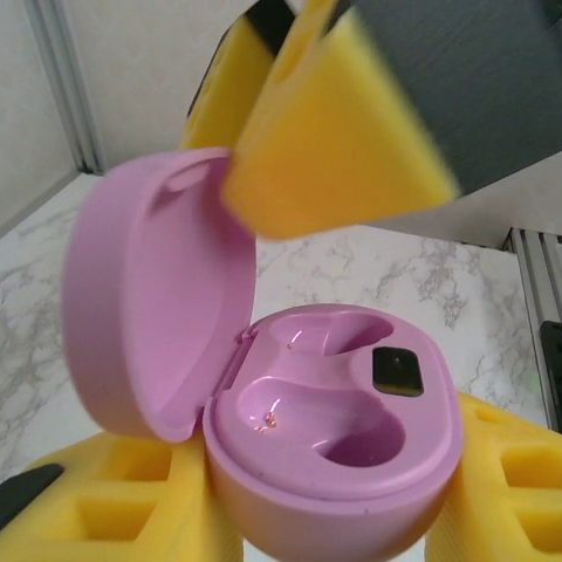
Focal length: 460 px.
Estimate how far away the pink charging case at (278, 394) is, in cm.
5.8
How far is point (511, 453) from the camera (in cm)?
6.5
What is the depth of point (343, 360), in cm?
7.8
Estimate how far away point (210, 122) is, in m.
0.142
